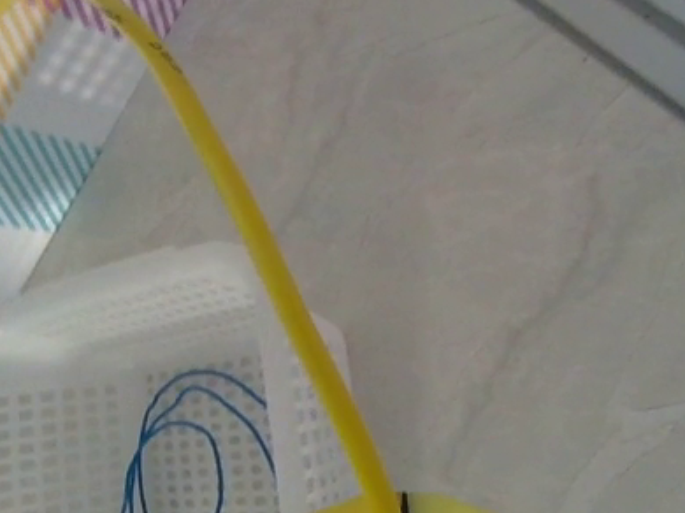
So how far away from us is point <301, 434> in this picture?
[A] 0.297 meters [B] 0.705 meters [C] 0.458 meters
A
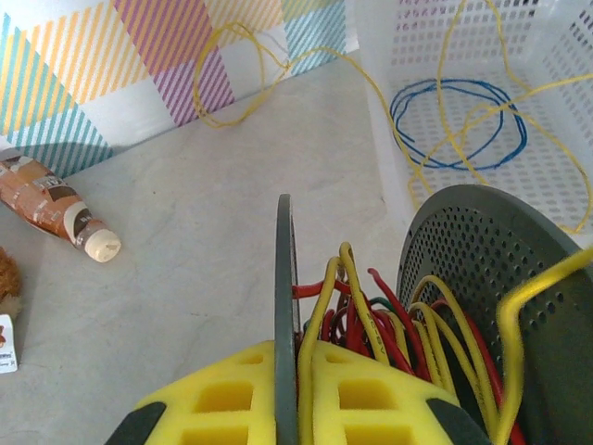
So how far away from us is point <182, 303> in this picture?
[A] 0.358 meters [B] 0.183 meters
A
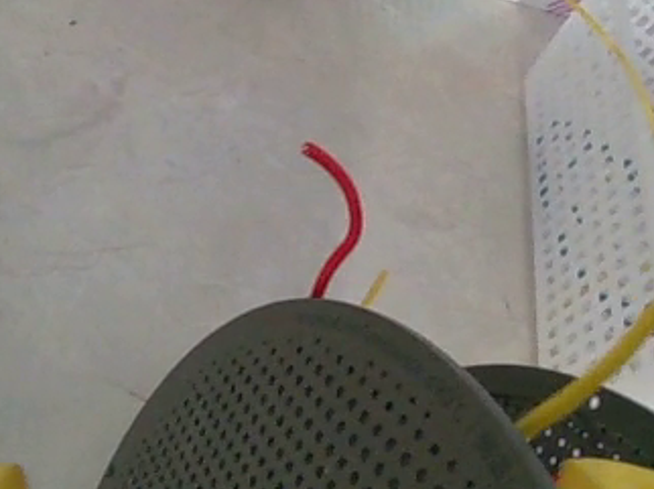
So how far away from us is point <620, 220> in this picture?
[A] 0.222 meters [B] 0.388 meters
B
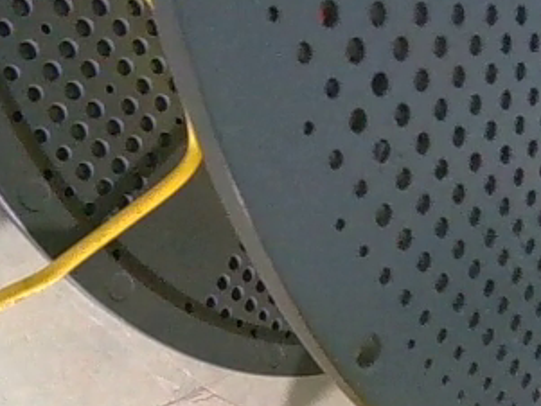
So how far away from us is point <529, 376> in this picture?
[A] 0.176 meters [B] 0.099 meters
B
